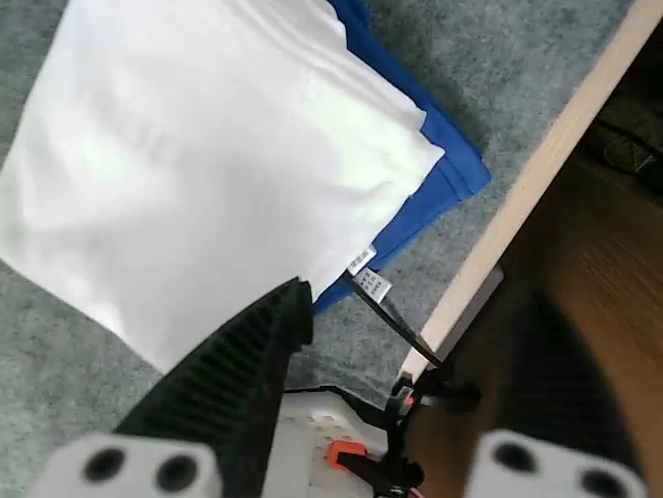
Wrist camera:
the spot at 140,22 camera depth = 0.177 metres.
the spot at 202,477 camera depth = 0.071 metres.
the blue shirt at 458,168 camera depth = 0.202 metres.
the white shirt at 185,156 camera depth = 0.192 metres.
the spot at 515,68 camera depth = 0.203 metres.
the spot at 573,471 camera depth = 0.071 metres.
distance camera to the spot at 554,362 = 0.096 metres.
